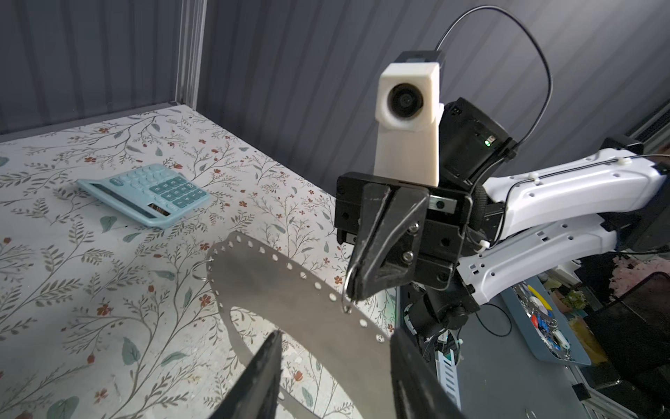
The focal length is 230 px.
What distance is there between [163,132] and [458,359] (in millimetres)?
783

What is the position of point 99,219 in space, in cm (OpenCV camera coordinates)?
(-34.8, 1.3, 34.7)

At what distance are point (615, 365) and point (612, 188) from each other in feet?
7.522

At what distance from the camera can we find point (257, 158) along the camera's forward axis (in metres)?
0.637

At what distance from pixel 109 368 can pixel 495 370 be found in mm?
652

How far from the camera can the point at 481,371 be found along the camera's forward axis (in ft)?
1.568

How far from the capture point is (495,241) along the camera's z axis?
0.954 ft

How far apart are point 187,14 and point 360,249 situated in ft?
2.444

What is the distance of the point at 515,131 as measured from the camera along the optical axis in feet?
1.793

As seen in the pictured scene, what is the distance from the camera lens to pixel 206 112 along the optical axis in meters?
0.717

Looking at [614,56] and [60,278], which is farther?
[614,56]

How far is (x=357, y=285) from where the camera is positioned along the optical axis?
0.405 ft

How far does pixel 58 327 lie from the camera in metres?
0.254

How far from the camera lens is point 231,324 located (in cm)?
32.5

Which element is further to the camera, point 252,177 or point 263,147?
point 263,147

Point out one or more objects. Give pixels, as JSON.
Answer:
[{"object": "hanging keyring", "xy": [346, 308]}]

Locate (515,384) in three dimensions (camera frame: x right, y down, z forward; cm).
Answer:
(38.2, 34.7, 49.7)

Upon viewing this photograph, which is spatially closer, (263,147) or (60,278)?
(60,278)
